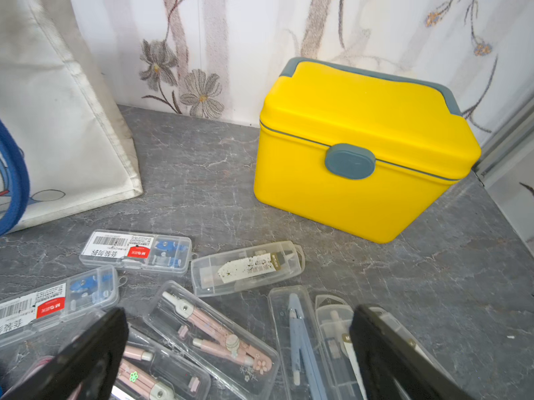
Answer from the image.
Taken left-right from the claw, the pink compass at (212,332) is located 2.4 cm to the left.
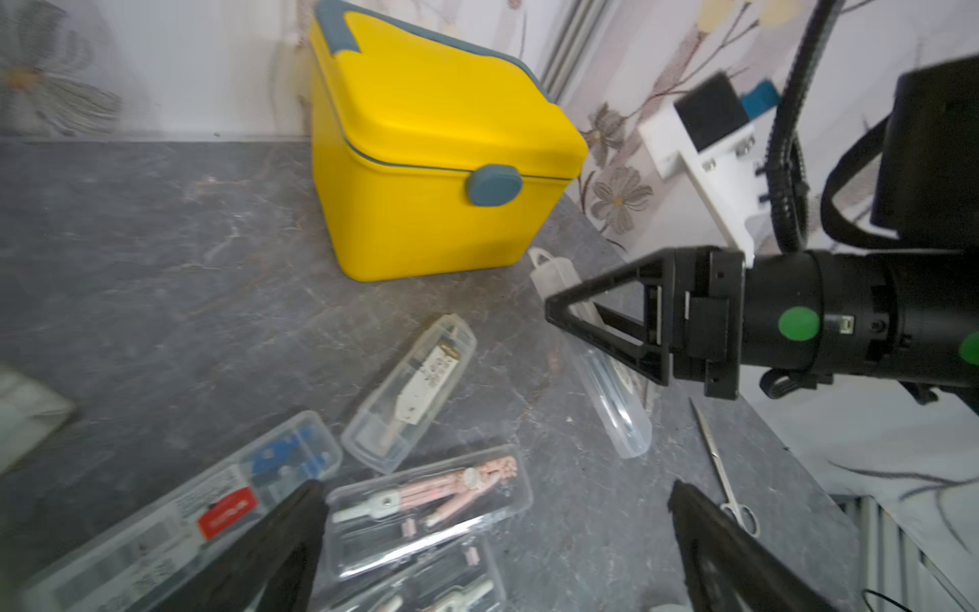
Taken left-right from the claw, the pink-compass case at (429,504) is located 4.6 cm to the left.
